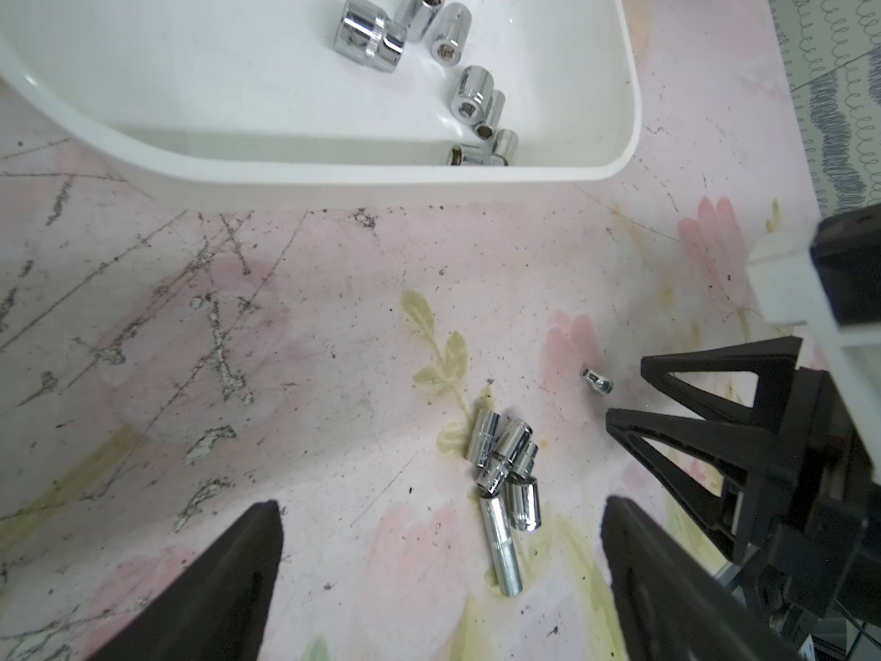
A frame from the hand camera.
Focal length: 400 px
Input: What side-to-side motion aligns the claw with the stubby socket at [368, 36]? In inches, please.
Output: Left: 1.4 inches.
Input: How far is the stubby socket at [368, 36] beyond where the jaws currently end, along the gripper axis? In inches, please.
Output: 6.5 inches.
Input: Need to align with the small socket at [451, 31]: what's my horizontal and vertical correction? In inches, please.
Output: Right: 0.2 inches / up: 4.5 inches.
Input: I need the approach-axis distance from the fingertips to the small socket at [451, 31]. In inches, please.
Output: 7.7 inches.
Input: In image space from the wrist cam, does the gripper go up or down toward the stubby socket at [368, 36]?
Output: Up.
